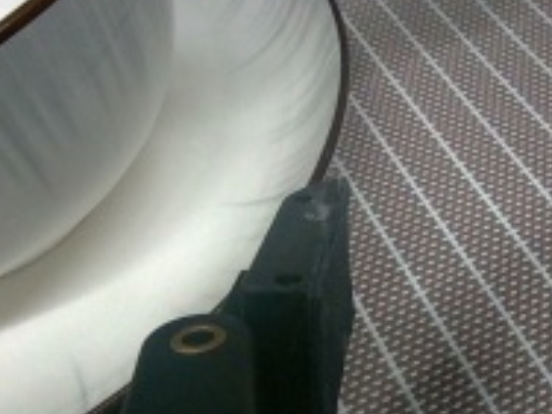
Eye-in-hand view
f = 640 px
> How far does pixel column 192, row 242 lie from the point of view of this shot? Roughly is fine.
15 cm
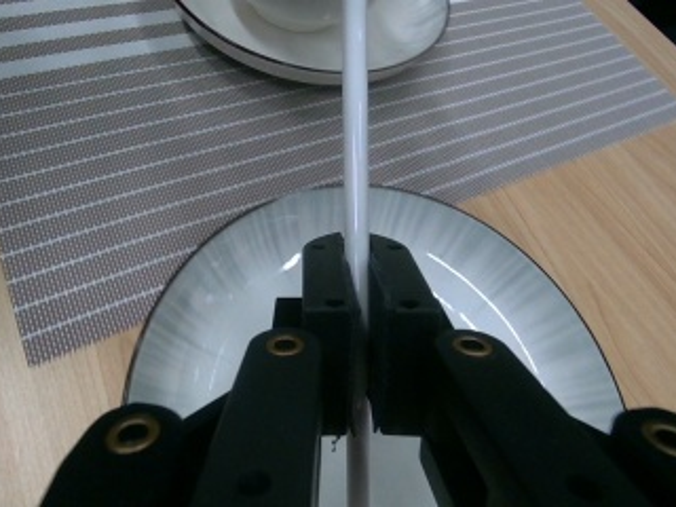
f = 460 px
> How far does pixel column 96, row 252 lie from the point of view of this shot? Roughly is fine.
19 cm
